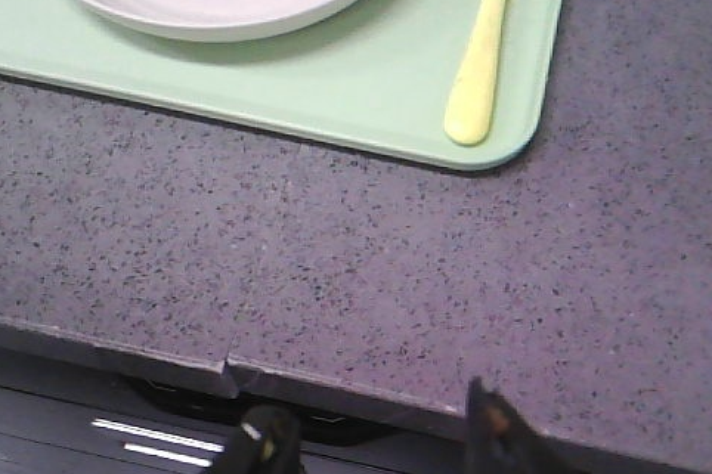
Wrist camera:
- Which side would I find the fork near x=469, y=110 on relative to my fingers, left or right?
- right
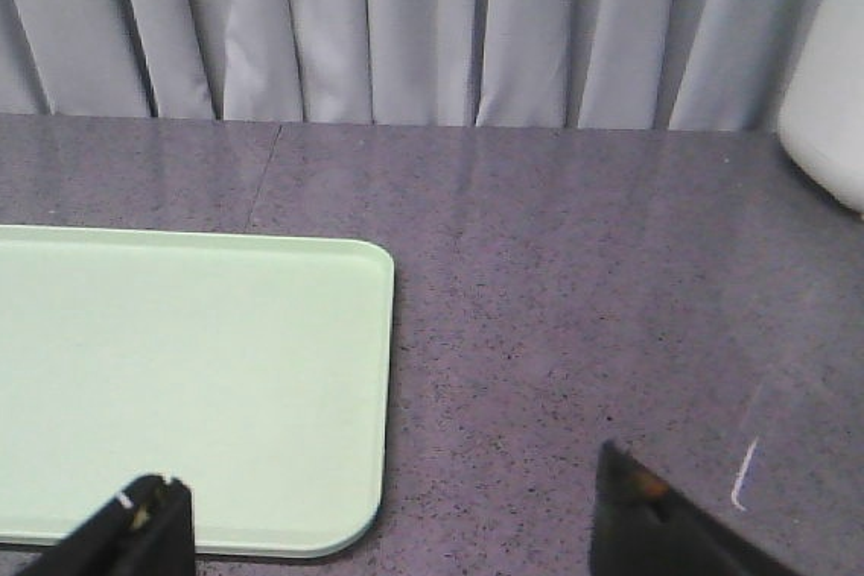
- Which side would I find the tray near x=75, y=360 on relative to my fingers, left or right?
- left
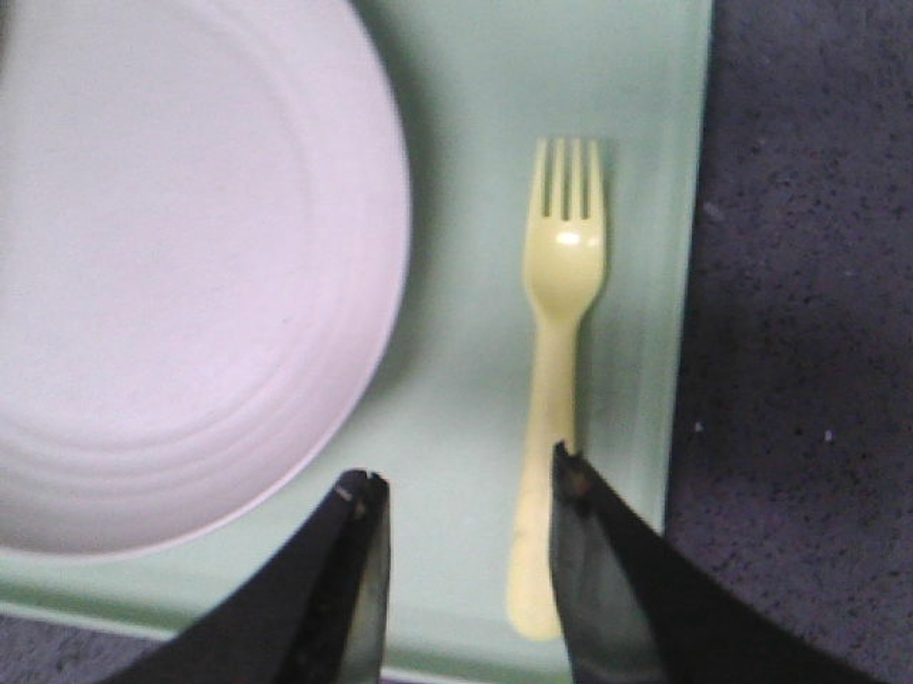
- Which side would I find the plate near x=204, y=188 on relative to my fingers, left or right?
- left
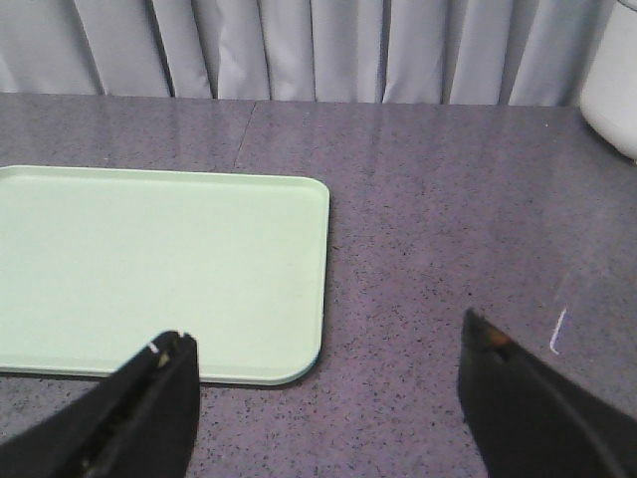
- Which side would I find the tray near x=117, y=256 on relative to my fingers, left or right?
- left
